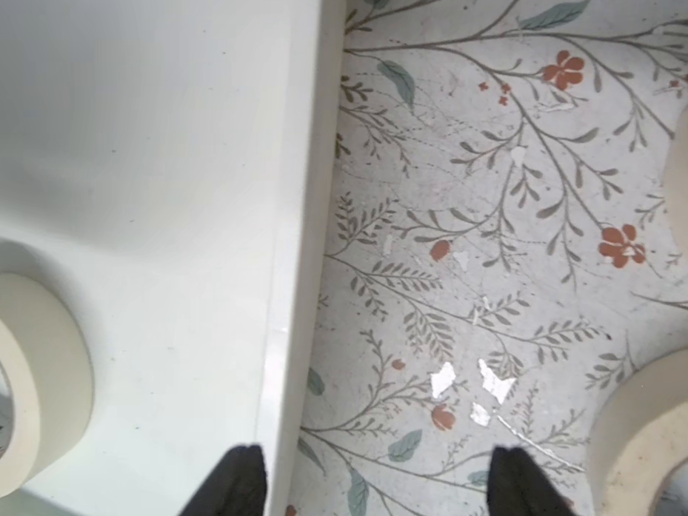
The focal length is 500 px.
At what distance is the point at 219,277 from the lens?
285 millimetres

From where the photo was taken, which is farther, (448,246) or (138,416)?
(138,416)

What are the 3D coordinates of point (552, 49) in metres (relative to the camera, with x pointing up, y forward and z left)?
(0.086, 0.204, -0.092)

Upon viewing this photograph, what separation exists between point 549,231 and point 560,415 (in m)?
0.083

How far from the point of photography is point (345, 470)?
28.7 cm

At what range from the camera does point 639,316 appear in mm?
218

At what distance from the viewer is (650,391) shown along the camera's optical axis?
20.7 cm

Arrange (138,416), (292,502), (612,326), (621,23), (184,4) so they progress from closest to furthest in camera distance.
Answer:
1. (621,23)
2. (612,326)
3. (184,4)
4. (292,502)
5. (138,416)

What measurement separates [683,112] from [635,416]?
0.386ft

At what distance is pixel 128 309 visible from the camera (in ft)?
1.024

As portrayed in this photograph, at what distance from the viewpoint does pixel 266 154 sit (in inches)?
10.20

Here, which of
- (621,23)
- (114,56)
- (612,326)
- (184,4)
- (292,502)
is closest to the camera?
(621,23)

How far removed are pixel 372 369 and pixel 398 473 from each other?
54mm

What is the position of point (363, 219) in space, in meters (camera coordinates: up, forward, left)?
(0.019, 0.252, -0.010)

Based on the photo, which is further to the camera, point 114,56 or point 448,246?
point 114,56

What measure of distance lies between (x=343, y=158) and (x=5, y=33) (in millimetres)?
226

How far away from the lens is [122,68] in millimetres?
279

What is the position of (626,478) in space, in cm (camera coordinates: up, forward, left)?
(-8.1, 20.2, -11.3)

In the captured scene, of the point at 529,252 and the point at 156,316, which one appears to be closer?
the point at 529,252

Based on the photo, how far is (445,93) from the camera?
22.4cm

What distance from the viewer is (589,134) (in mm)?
207

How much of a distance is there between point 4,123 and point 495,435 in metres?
0.333

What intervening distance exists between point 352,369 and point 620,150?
0.164 metres
